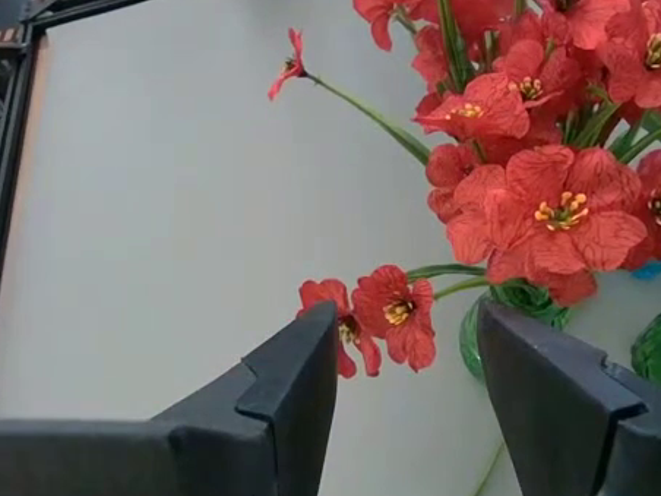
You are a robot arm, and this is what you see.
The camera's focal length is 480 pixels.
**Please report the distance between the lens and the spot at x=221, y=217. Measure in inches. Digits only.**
20.5

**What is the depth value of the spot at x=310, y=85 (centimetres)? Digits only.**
61.4

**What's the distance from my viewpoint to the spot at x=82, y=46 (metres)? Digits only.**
0.742

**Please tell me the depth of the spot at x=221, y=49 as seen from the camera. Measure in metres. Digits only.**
0.685

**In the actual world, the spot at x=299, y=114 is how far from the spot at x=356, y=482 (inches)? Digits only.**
16.4

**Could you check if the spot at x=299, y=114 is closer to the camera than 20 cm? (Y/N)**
N

